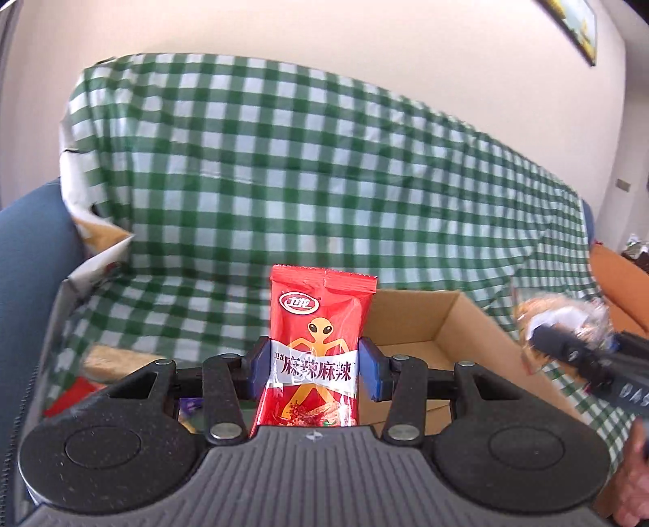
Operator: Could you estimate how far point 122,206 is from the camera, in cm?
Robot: 42.3 cm
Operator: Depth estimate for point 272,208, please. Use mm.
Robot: 529 mm
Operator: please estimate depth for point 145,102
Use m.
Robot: 0.394 m
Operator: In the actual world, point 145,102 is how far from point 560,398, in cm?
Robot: 75.8 cm
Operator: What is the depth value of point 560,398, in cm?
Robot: 25.8 cm
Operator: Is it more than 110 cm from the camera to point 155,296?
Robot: Nope
